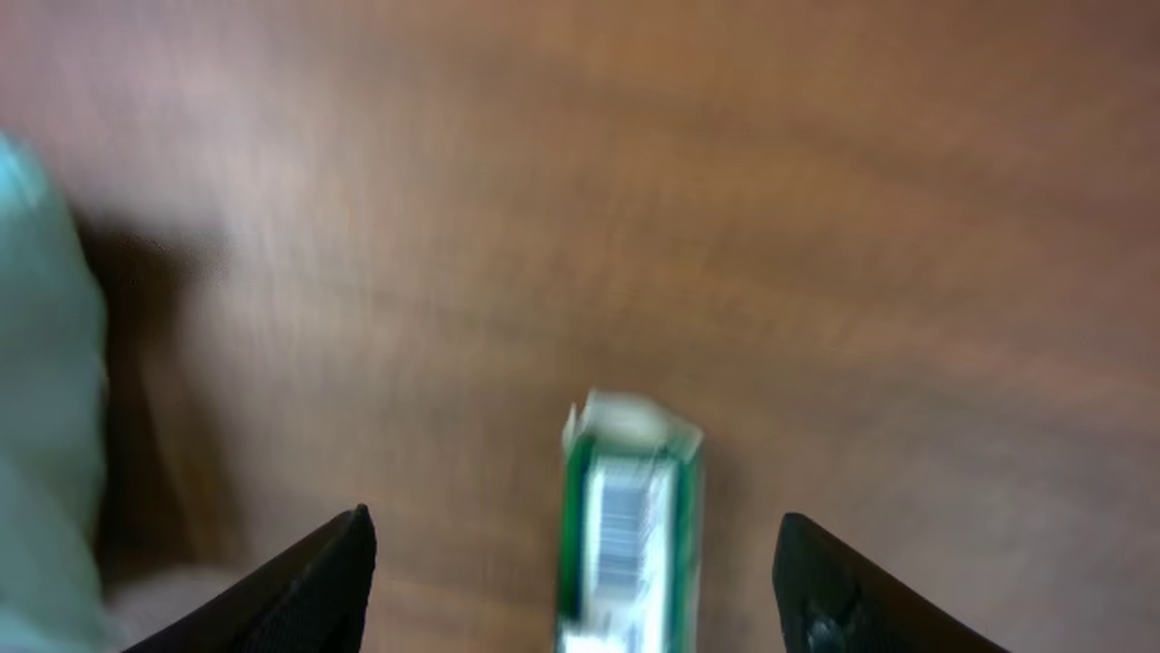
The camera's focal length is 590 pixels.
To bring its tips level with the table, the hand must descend 5.8 cm.
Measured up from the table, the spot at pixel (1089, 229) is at 0.0 cm.
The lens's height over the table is 15.5 cm.
